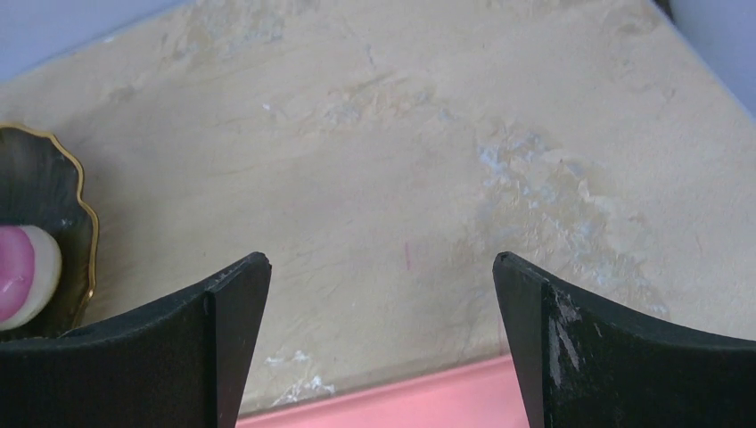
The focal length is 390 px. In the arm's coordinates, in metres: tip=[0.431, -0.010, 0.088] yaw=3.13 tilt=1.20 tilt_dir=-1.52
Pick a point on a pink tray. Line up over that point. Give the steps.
Pink tray: pixel (465, 397)
Spot straight below the gripper: (405, 288)
Error right in the picture ≈ 0.033 m
Error up in the picture ≈ -0.059 m
Picture right, in the arm's axes = (cos(yaw), sin(yaw)) = (cos(3.13), sin(3.13)) = (-1.000, 0.012)
Picture up, in the arm's axes = (-sin(yaw), cos(yaw)) = (-0.012, -1.000)
Move = error right × picture right + error up × picture up = 0.033 × (-1.000, 0.012) + (-0.059) × (-0.012, -1.000) = (-0.032, 0.059) m
Target = tip + move = (0.431, -0.010) + (-0.032, 0.059) = (0.399, 0.049) m
Length of the move = √((-0.032)² + 0.059²) = 0.067 m
Lined up before moving (within 0.02 m)? 0.067 ≥ 0.02, so no
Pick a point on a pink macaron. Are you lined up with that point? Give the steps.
Pink macaron: pixel (29, 251)
Spot straight below the gripper: (405, 288)
Error right in the picture ≈ -0.234 m
Error up in the picture ≈ 0.022 m
Picture right, in the arm's axes = (cos(yaw), sin(yaw)) = (cos(3.13), sin(3.13)) = (-1.000, 0.012)
Picture up, in the arm's axes = (-sin(yaw), cos(yaw)) = (-0.012, -1.000)
Move = error right × picture right + error up × picture up = -0.234 × (-1.000, 0.012) + 0.022 × (-0.012, -1.000) = (0.234, -0.025) m
Target = tip + move = (0.431, -0.010) + (0.234, -0.025) = (0.665, -0.035) m
Length of the move = √(0.234² + (-0.025)²) = 0.235 m
Lined up (within 0.02 m)? 0.235 ≥ 0.02, so no
